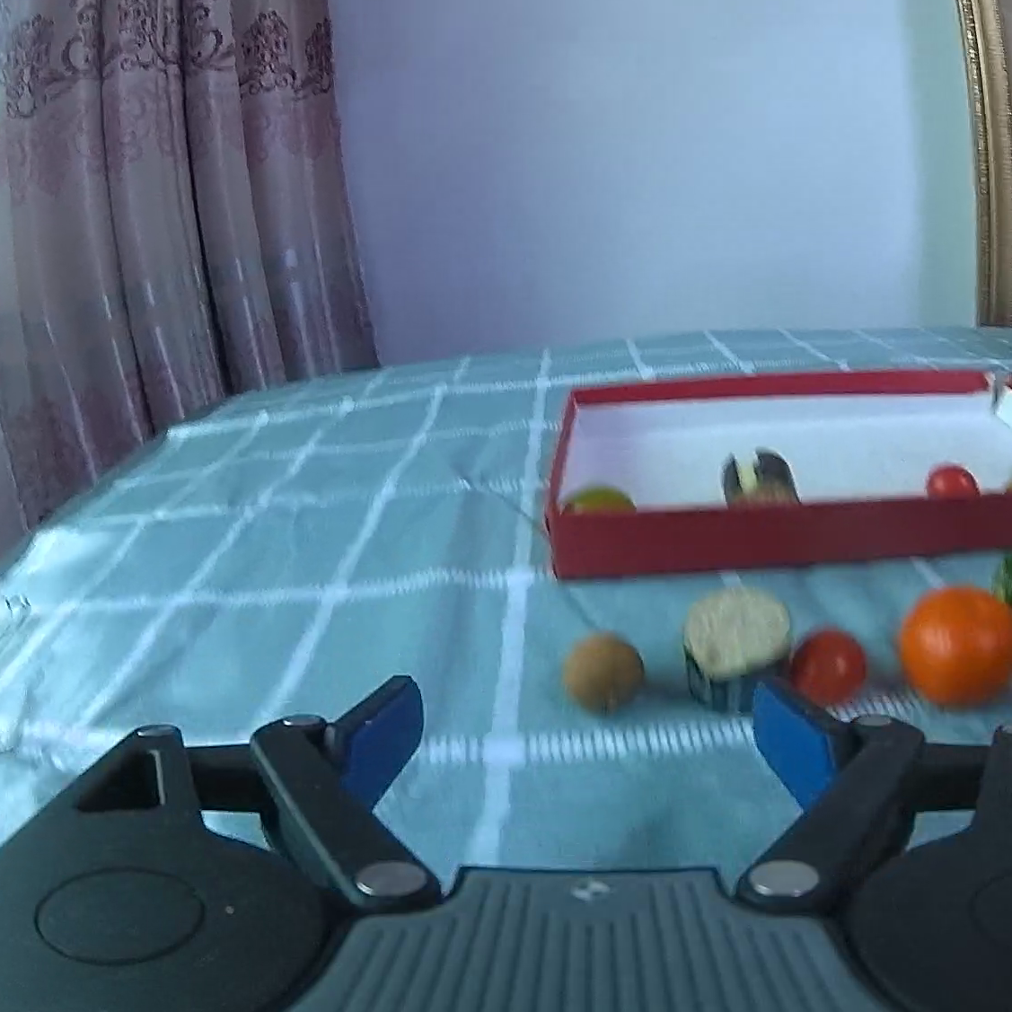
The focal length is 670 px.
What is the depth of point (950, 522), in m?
0.264
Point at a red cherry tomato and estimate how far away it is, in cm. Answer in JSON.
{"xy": [830, 663], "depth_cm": 19.9}
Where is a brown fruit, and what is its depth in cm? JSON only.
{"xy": [605, 667], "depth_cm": 20.8}
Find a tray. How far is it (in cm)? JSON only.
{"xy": [859, 440], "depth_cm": 39.9}
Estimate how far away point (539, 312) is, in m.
1.273
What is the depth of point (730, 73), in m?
0.983
